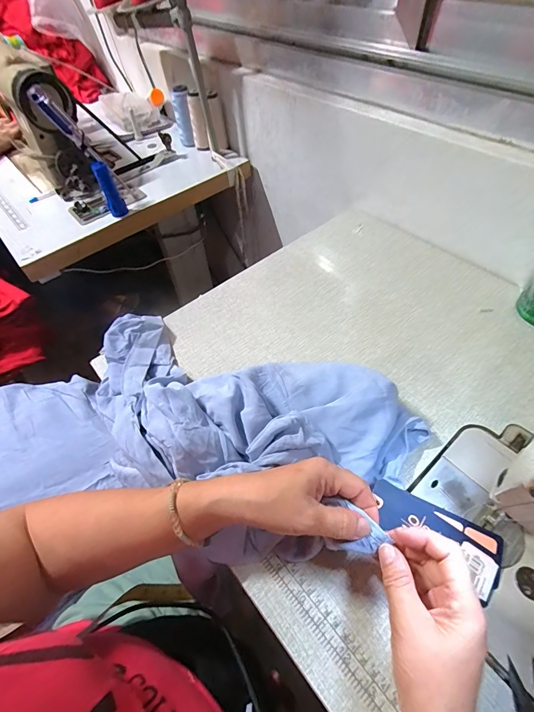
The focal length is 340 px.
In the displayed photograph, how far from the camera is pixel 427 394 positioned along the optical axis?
40.9 cm

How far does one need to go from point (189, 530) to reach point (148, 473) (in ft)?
0.259

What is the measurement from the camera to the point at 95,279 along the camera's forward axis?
124.6 centimetres

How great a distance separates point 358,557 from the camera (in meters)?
0.312

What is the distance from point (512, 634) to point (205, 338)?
432 millimetres

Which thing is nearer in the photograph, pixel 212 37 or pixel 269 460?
pixel 269 460

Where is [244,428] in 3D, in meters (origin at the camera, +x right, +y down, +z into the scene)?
(-0.024, 0.075, 0.353)

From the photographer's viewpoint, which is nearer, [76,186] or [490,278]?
[490,278]

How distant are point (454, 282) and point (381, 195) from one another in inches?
8.10

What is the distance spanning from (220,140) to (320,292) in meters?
0.545

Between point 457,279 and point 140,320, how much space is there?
18.66 inches

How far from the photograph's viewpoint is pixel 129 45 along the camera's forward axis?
935 mm

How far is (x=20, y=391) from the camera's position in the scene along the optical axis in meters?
0.629

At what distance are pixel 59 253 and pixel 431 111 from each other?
0.664 metres

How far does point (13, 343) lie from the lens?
2.604 ft

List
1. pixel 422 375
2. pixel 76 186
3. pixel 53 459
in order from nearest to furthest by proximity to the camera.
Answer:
pixel 422 375, pixel 53 459, pixel 76 186

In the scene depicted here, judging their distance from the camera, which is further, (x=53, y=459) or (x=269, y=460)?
(x=53, y=459)

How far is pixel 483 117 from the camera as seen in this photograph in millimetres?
458

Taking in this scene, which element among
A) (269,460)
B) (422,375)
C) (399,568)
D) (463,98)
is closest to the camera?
(399,568)

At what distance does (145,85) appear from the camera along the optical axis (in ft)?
3.401

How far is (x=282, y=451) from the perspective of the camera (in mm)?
331

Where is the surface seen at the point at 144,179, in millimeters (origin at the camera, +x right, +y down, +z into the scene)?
(-277, -401, 773)

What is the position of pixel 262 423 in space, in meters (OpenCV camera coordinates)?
(-0.005, 0.069, 0.351)
